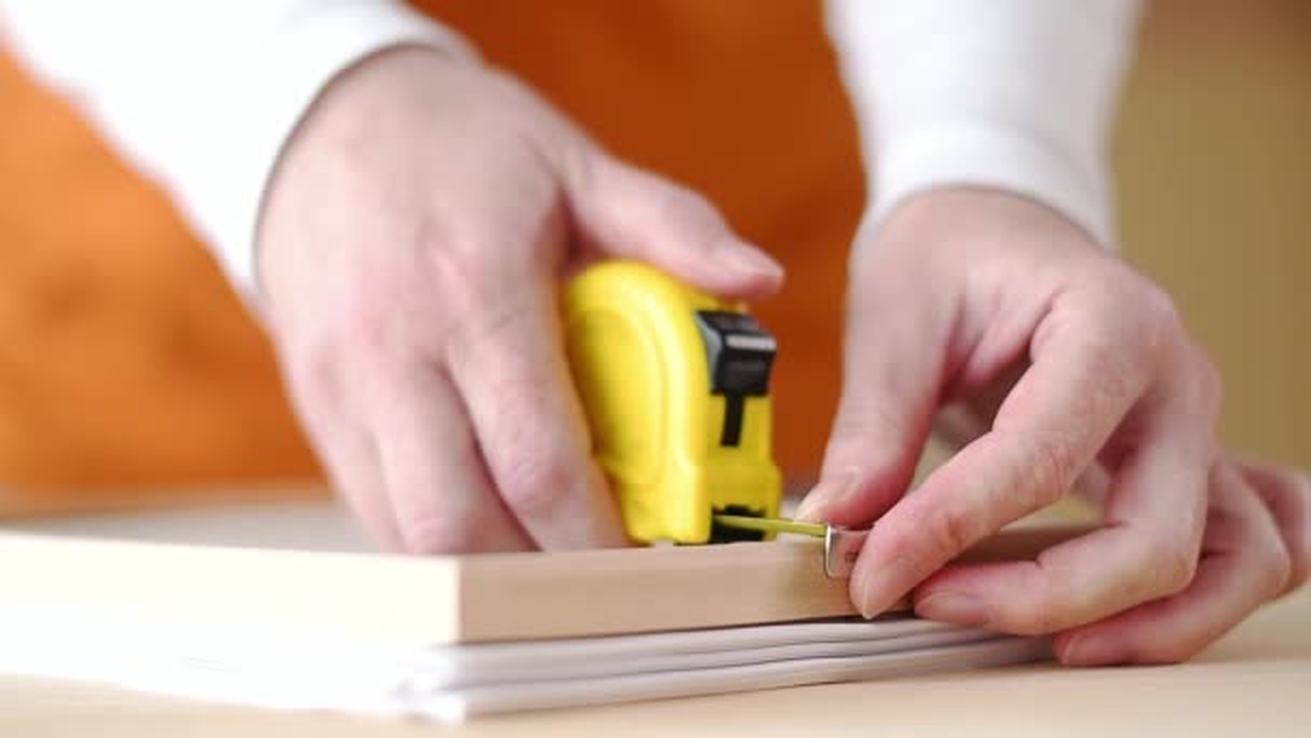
How far back from pixel (529,503) is pixel (958,87) along the optical axis (centimetres)?
Roughly 9.9 centimetres farther from the camera.

For this image, is the yellow plastic casing less than 120 centimetres away from the camera? (Y/N)
Y

Along the viewing direction, how far away is pixel (660,525) (centimetres)?
54.4 centimetres.

distance camera pixel (83,37)
(in centimetres)
That's 70.6 centimetres.

Estimate the true distance between the yellow plastic casing located at (663,404) and pixel (83,37). (in centimetres)
It's about 25.3 centimetres.

How far off is pixel (660,525) from pixel (529,503) (centimetres)?
About 3.4 centimetres.

